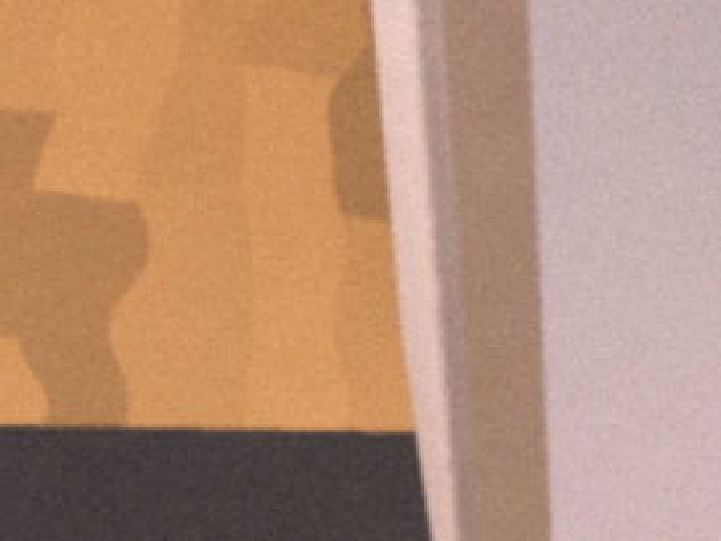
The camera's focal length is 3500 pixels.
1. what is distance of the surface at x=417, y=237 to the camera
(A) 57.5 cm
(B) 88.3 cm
B
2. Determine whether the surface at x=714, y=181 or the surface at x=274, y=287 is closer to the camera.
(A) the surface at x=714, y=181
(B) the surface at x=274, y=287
A
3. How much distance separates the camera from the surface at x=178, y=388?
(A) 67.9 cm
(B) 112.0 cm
B
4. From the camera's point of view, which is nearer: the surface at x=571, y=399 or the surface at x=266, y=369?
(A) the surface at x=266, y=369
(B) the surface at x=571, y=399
B
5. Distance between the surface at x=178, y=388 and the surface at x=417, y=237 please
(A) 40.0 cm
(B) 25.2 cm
B
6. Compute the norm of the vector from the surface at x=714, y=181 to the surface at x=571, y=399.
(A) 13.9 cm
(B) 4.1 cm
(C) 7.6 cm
C
